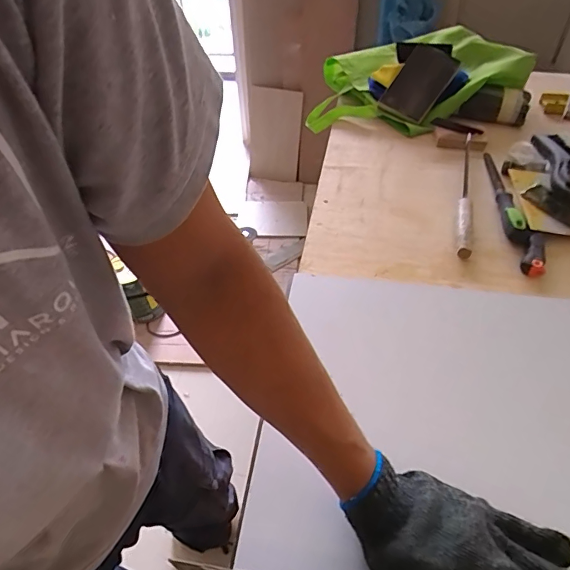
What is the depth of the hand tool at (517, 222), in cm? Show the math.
Edge pixels: (486, 152), (542, 275)
Real size across the view ≈ 20.7 cm
Size in pixels = √((542 − 486)² + (275 − 152)²) = 135 px
Focal length ≈ 440 px
Depth = focal length × real size / size in pixels = 440 × 20.7 / 135 = 67.5 cm
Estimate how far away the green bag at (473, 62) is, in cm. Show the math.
Edge pixels: (306, 116), (535, 59)
Real size across the view ≈ 49.0 cm
Size in pixels = √((535 − 306)² + (116 − 59)²) = 236 px
Depth = focal length × real size / size in pixels = 440 × 49.0 / 236 = 91.4 cm
